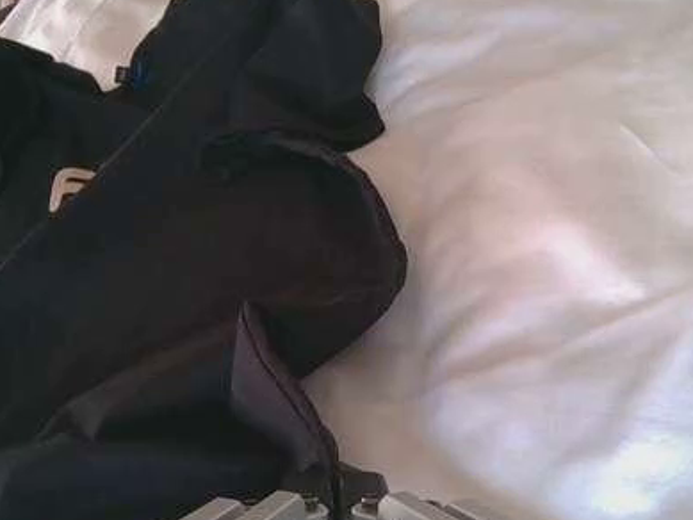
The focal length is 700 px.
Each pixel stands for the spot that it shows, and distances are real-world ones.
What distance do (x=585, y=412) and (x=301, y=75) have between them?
32.2 cm

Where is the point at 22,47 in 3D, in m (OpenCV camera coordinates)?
(-0.301, -0.198, 0.645)

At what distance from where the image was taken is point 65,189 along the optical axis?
0.551 m

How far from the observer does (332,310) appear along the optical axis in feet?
0.995

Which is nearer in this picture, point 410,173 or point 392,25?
point 410,173

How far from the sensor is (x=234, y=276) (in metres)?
0.372

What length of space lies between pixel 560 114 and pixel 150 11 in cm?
63.4

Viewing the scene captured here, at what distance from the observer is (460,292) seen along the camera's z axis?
1.007 feet

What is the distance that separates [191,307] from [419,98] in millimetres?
199

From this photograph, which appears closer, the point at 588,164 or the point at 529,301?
the point at 529,301

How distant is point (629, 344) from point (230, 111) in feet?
1.053

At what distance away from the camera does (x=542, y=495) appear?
0.740 feet

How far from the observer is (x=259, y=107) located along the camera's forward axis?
47.8 centimetres

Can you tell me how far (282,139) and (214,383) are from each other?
19.3cm

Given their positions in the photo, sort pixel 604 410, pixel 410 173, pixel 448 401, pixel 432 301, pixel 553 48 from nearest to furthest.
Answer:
pixel 604 410, pixel 448 401, pixel 432 301, pixel 410 173, pixel 553 48

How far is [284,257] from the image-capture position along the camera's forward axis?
36.8cm

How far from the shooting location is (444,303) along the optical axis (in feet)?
1.007

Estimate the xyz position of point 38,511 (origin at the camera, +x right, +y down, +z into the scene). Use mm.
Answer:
(-120, 98, 255)

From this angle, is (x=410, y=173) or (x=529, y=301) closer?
(x=529, y=301)

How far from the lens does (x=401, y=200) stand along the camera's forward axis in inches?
14.78

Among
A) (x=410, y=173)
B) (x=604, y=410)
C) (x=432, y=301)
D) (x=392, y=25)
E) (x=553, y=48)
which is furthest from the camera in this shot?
(x=392, y=25)

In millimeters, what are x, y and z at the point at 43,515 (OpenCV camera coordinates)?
(-118, 99, 255)

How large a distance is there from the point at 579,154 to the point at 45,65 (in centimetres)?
52.4
